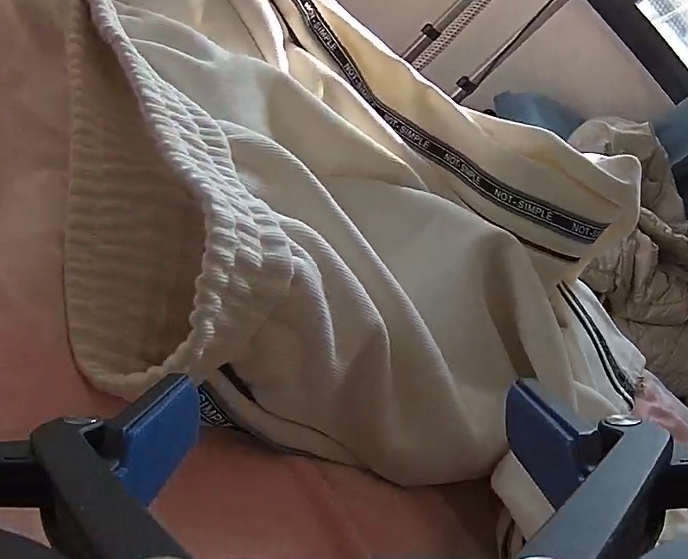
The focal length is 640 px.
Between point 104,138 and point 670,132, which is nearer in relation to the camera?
point 104,138

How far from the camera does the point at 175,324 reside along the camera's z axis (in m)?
0.21

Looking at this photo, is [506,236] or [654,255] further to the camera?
[654,255]

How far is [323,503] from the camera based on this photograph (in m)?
0.26

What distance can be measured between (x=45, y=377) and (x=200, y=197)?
3.08 inches

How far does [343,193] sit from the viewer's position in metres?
0.34

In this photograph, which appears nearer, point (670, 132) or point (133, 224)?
point (133, 224)

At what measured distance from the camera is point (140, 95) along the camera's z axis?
0.21 m

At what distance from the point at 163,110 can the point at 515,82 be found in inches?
61.79

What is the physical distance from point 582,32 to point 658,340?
0.84 meters

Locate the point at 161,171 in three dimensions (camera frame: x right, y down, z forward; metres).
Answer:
(-0.062, -0.036, 0.209)

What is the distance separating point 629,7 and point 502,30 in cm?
39.2

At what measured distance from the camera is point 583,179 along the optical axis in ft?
1.24

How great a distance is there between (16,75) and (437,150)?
0.26 metres

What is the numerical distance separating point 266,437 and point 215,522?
4.3 centimetres

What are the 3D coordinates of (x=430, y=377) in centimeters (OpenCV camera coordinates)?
(3.9, 4.4, 28.7)

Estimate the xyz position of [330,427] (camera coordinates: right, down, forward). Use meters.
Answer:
(-0.006, 0.063, 0.267)

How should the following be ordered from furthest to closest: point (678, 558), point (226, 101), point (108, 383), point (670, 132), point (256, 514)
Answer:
point (670, 132) → point (226, 101) → point (256, 514) → point (108, 383) → point (678, 558)

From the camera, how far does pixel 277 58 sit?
34.6 centimetres

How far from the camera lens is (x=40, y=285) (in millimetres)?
204

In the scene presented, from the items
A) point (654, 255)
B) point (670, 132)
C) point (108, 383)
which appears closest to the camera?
point (108, 383)

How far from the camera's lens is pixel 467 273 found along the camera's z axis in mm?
334

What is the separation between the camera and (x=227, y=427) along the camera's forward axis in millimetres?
249
